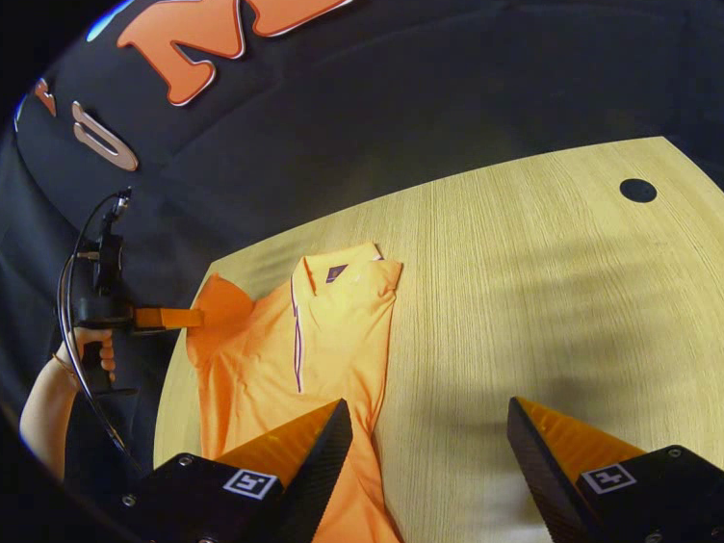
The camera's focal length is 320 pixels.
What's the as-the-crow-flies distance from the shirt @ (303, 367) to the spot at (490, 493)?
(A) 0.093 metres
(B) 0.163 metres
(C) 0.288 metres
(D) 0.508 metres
C
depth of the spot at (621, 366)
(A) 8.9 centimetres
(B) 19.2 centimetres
B
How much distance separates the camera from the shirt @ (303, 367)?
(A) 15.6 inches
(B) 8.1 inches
A
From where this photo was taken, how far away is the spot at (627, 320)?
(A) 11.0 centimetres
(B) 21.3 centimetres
B
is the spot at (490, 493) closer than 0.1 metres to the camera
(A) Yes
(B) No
B
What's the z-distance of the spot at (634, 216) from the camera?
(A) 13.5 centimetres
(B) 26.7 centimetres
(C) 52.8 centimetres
B
